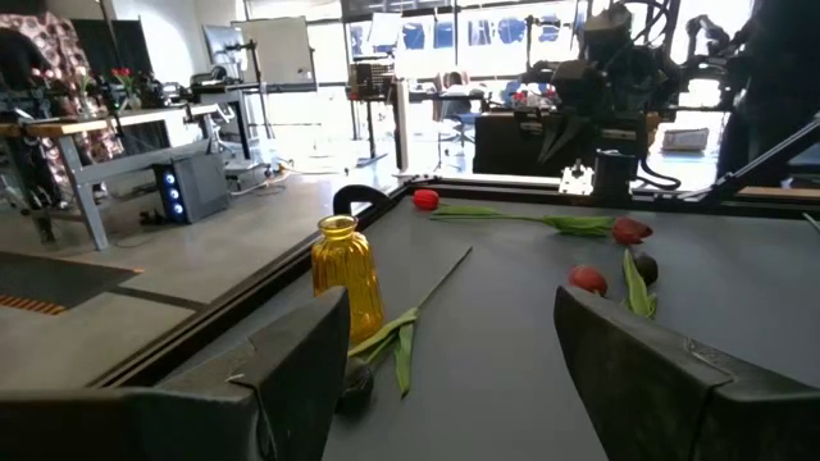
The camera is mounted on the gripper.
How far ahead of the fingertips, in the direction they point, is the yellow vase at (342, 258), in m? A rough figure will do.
0.23 metres
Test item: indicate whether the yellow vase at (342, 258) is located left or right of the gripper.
left
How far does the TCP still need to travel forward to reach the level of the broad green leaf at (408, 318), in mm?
250 millimetres
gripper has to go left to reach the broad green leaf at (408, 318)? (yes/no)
yes
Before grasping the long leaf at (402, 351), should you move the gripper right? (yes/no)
no
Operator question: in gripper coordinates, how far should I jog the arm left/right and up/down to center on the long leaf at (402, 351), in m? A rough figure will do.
left 0.02 metres; down 0.16 metres
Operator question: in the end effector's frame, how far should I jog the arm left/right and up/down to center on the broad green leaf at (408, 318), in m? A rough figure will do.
left 0.02 metres; down 0.16 metres
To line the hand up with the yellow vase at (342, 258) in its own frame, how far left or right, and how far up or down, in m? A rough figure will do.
left 0.07 metres; down 0.09 metres
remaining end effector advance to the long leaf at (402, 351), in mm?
207 millimetres
